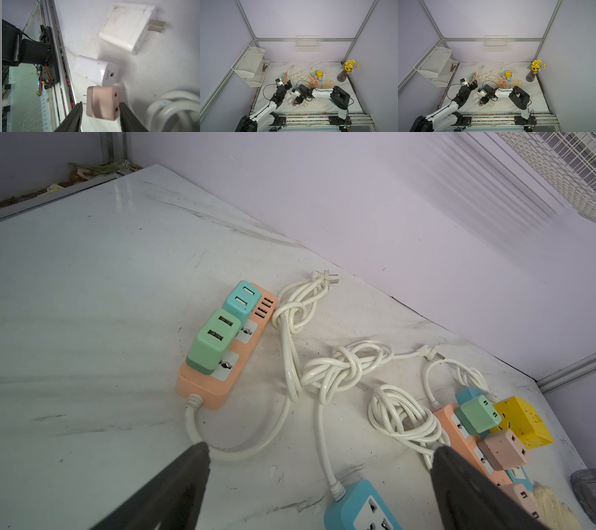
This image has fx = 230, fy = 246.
From the wrist camera view, how far is the light blue power strip at (359, 509) from the fingertips?
Roughly 16.5 centimeters
